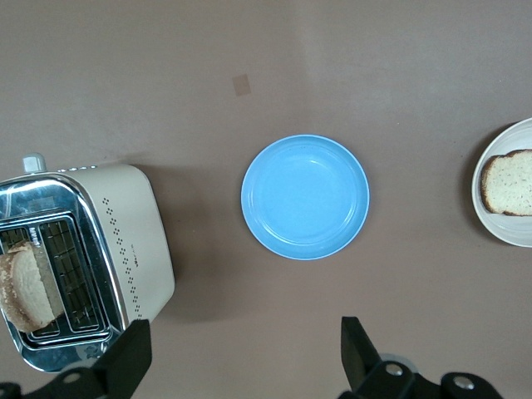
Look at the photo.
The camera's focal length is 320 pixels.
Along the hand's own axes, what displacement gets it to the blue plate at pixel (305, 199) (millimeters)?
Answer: right: 68 millimeters, up: 37 millimeters, forward: 356 millimeters
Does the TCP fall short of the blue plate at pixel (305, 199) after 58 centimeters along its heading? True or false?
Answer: false
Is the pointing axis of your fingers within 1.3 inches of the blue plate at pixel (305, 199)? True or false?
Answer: false
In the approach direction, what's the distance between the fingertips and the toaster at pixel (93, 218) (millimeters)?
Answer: around 205 millimeters
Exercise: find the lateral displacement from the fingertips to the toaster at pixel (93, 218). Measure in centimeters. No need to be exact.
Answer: left: 19 centimeters
